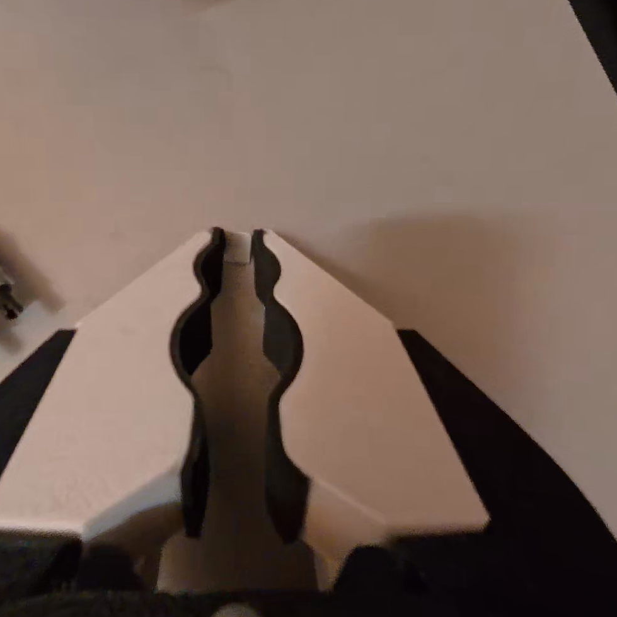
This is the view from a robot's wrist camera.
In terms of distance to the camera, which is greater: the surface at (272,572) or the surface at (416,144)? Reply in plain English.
Farther: the surface at (416,144)
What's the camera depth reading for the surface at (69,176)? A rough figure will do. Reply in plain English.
6 inches.
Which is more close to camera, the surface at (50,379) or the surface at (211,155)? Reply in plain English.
The surface at (50,379) is nearer the lens.
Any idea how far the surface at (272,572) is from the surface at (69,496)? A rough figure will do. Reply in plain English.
Just about 3 inches.
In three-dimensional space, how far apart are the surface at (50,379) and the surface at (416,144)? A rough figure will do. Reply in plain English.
roughly 5 inches
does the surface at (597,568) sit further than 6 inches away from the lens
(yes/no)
no
